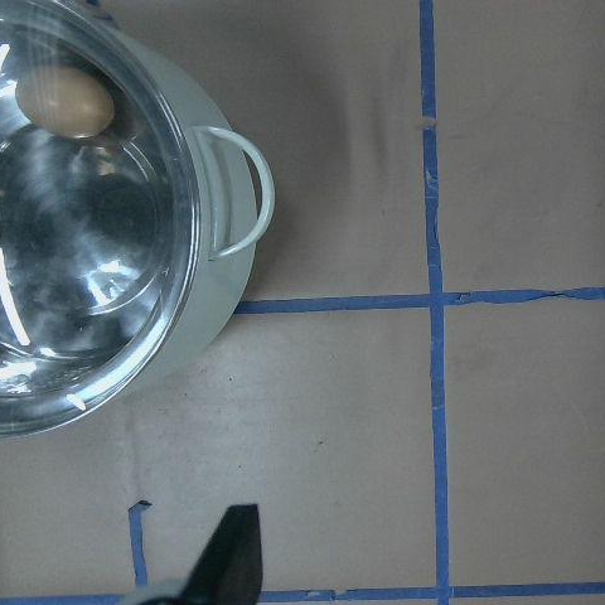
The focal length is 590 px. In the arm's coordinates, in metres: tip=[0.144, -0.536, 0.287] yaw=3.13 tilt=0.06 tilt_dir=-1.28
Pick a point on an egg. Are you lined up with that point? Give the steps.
Egg: pixel (62, 100)
Spot straight below the gripper: (414, 356)
Offset right in the image ≈ -0.215 m
Offset up in the image ≈ 0.176 m
Image right, in the arm's axes = (cos(yaw), sin(yaw)) = (cos(3.13), sin(3.13)) = (-1.000, 0.012)
Image up, in the arm's axes = (-sin(yaw), cos(yaw)) = (-0.012, -1.000)
Move = offset right × image right + offset up × image up = -0.215 × (-1.000, 0.012) + 0.176 × (-0.012, -1.000) = (0.213, -0.179) m
Goal = tip + move = (0.144, -0.536) + (0.213, -0.179) = (0.357, -0.715) m
Distance to move = √(0.213² + (-0.179)²) = 0.278 m
Lined up (within 0.02 m)? 0.278 ≥ 0.02, so no
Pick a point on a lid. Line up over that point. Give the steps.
Lid: pixel (92, 201)
Spot straight below the gripper: (414, 356)
Offset right in the image ≈ -0.216 m
Offset up in the image ≈ 0.117 m
Image right, in the arm's axes = (cos(yaw), sin(yaw)) = (cos(3.13), sin(3.13)) = (-1.000, 0.012)
Image up, in the arm's axes = (-sin(yaw), cos(yaw)) = (-0.012, -1.000)
Move = offset right × image right + offset up × image up = -0.216 × (-1.000, 0.012) + 0.117 × (-0.012, -1.000) = (0.215, -0.120) m
Goal = tip + move = (0.144, -0.536) + (0.215, -0.120) = (0.359, -0.656) m
Distance to move = √(0.215² + (-0.120)²) = 0.246 m
Lined up already (within 0.02 m)? 0.246 ≥ 0.02, so no
